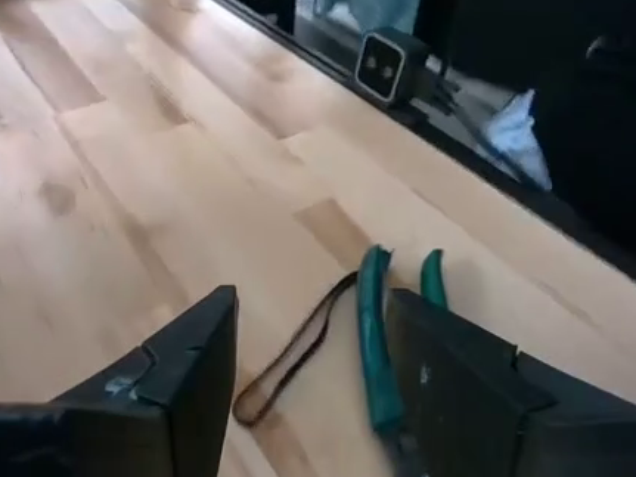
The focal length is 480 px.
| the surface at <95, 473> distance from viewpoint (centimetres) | 3.7 |
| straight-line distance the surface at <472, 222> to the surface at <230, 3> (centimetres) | 42.1 |
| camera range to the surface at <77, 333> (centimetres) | 24.0 |
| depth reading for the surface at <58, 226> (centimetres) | 29.0 |
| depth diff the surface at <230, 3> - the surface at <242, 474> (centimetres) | 36.9 |
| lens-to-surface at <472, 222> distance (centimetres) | 33.5 |
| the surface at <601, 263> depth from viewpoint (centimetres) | 31.8 |
